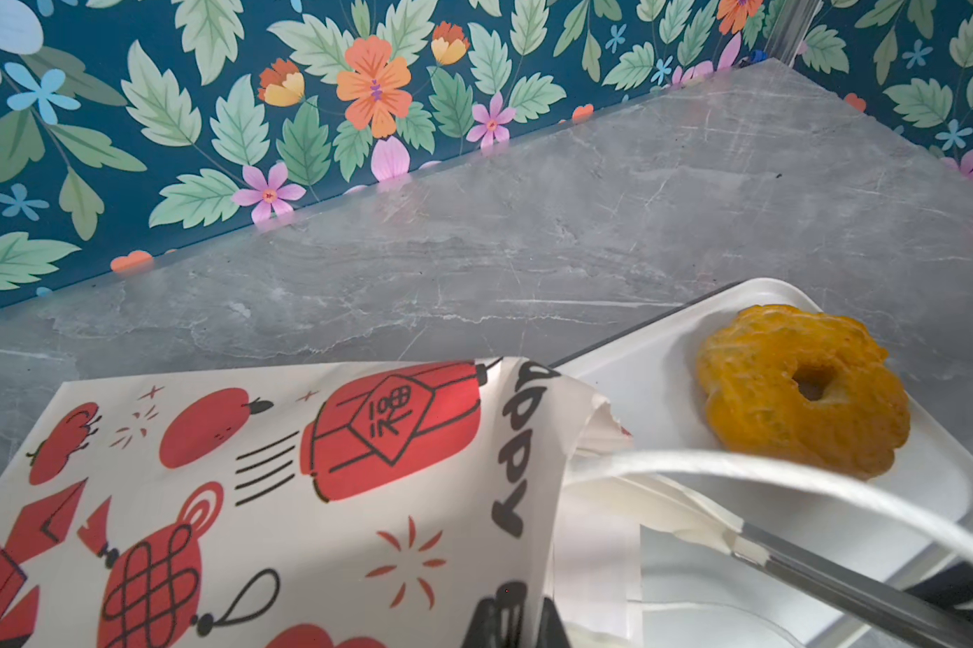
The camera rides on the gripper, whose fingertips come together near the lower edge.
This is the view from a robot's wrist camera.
Prompt: What is the lateral distance, with direction, from the gripper tips to the glossy orange-brown bun? Measure in inches. No need to be exact.
Response: right by 8

Prompt: In the approach direction, what's the distance between the fingertips and the glossy orange-brown bun? Measure in inches. No need to be exact. Digits only.
Response: 8

